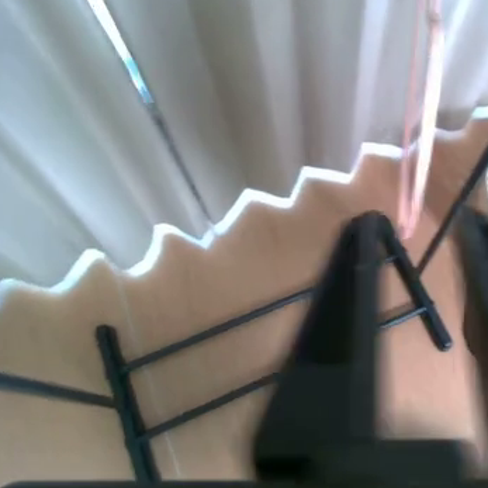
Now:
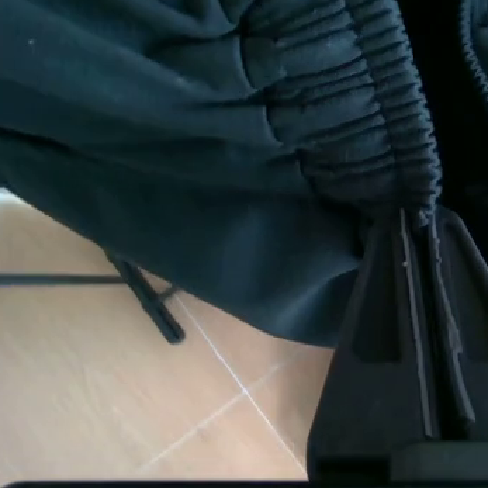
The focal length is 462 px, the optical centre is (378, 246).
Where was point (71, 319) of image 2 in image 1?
[36, 440]
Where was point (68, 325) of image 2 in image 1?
[29, 447]
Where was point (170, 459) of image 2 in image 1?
out of view
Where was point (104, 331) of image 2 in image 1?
[70, 462]
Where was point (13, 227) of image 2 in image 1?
[17, 319]
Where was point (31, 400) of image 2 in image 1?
out of view
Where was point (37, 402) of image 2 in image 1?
out of view
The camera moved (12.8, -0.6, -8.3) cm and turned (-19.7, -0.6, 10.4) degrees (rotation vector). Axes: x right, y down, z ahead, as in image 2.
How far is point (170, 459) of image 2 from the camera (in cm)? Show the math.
In image 1: out of view, so can't triangulate
Estimated depth ≈ 122.3 cm
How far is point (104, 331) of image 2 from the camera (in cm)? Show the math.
In image 1: (70, 462)
Lens distortion: small
Corrected for the turn = (70, 462) rotated by (19.7, 0.6, -10.4) degrees = (135, 334)
Shift in x = 135 - 104 = 31 px
Pixels from centre = 135 - 378 = -243 px
Depth = (focal length × move right - pixels from centre × move ahead) / shift = (462 × 12.8 - (-243) × (-8.3)) / 31 = (5913.6 - 2016.9) / 31 = 3896.7 / 31 = 125.7 cm
